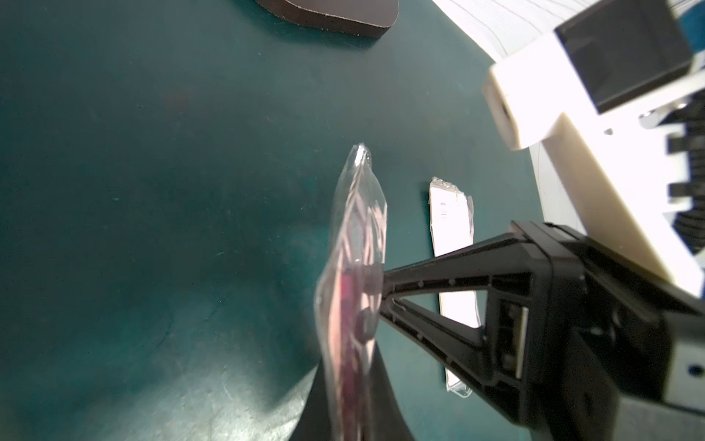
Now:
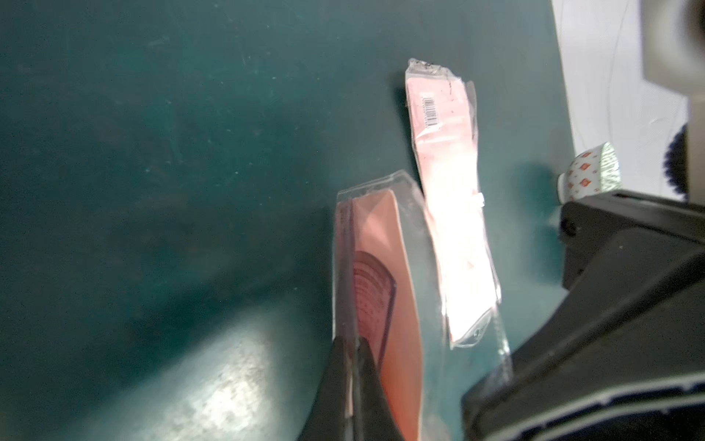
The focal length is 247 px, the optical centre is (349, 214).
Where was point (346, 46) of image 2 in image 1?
[399, 164]
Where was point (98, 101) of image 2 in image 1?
[292, 171]
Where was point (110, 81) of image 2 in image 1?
[299, 163]
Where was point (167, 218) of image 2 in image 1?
[305, 233]
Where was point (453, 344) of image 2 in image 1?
[448, 387]
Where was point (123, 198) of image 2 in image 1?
[291, 218]
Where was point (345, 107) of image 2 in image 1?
[394, 196]
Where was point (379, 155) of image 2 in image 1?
[410, 229]
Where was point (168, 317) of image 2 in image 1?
[294, 287]
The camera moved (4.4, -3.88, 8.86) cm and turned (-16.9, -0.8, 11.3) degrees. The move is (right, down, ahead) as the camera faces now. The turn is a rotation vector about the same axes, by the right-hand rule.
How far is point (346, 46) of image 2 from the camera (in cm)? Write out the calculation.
Match in image 1: (399, 164)
Lens distortion: small, but non-square pixels can throw off triangulation
Depth by eye ≈ 16.6 cm
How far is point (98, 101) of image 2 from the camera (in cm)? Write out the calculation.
Match in image 1: (292, 171)
Lens distortion: small
Without the rotation = (292, 171) rotated by (16.9, 0.8, -11.3) degrees = (275, 104)
Parallax in x = 275 − 98 = 177 px
Pixels from centre = 275 − 349 = -74 px
Depth = (focal length × move right − pixels from centre × move ahead) ÷ parallax = (247 × 4.4 − (-74) × 8.86) ÷ 177 = (1086.8 − (-655.64)) ÷ 177 = 1742.44 ÷ 177 = 9.8 cm
